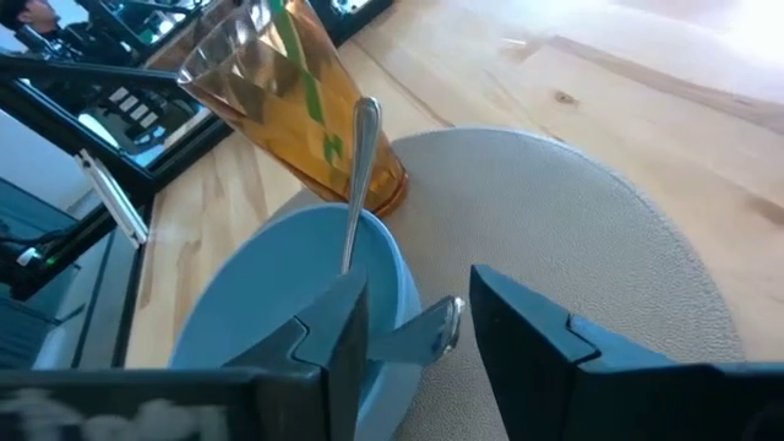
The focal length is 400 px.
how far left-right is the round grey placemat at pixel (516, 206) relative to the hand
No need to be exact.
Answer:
right: 7 cm
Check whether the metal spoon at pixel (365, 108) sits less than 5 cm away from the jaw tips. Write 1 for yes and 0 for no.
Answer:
0
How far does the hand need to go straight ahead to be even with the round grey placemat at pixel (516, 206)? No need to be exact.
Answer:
~15 cm
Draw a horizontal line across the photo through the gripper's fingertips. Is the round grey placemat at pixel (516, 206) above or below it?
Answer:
above
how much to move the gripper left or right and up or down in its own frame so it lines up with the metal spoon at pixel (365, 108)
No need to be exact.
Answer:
left: 2 cm, up: 4 cm
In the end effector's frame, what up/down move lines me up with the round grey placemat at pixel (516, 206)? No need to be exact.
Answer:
down: 3 cm
